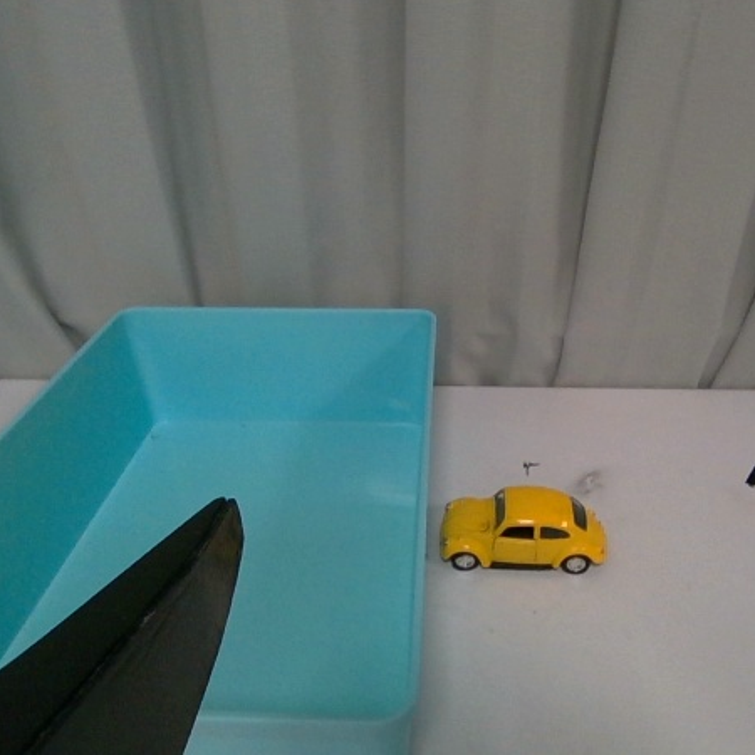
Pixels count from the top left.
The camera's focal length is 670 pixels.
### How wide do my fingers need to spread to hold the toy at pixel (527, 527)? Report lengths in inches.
Roughly 2.0 inches.

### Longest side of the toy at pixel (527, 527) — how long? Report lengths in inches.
Roughly 4.1 inches.

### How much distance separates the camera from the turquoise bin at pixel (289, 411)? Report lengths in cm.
Roughly 54.6 centimetres.

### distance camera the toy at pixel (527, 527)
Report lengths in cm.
Roughly 41.3 centimetres.

